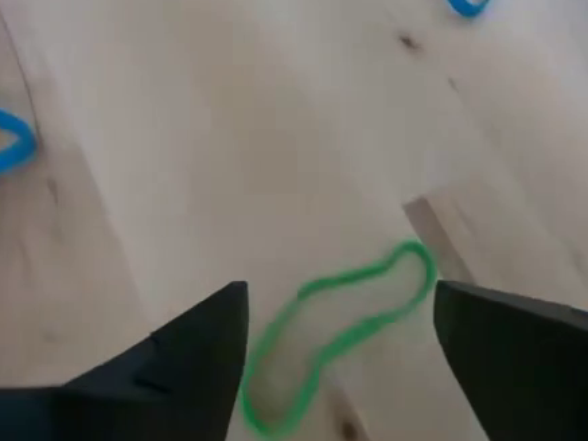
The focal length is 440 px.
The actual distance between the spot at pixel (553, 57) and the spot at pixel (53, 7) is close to 19.7 centimeters.
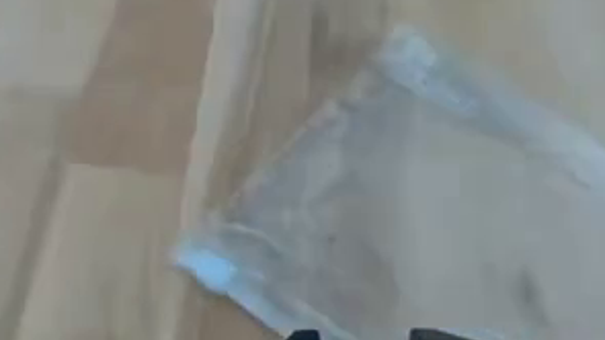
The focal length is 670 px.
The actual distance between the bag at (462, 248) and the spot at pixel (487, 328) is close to 3.3 centimeters.
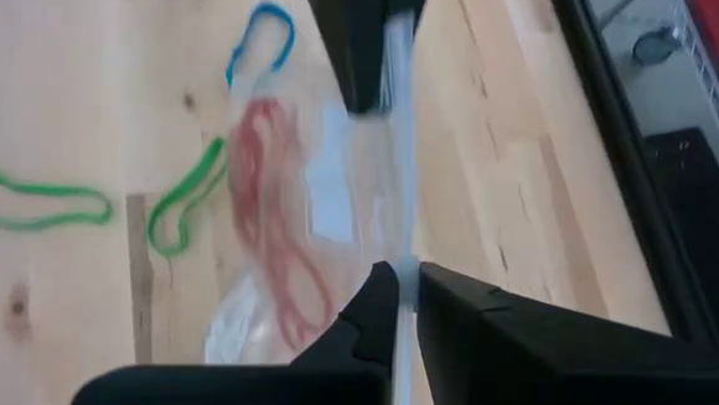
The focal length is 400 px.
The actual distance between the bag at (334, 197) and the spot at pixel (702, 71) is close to 118.3 centimeters.
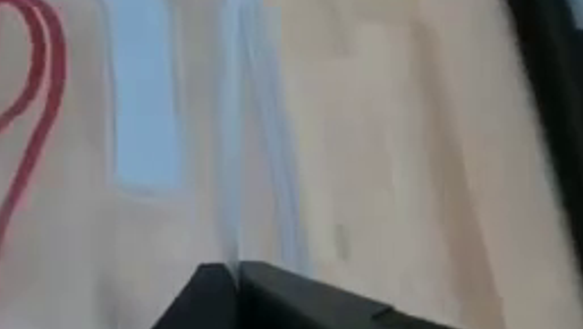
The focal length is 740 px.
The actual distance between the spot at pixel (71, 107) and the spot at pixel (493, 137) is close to 19.7 centimeters.
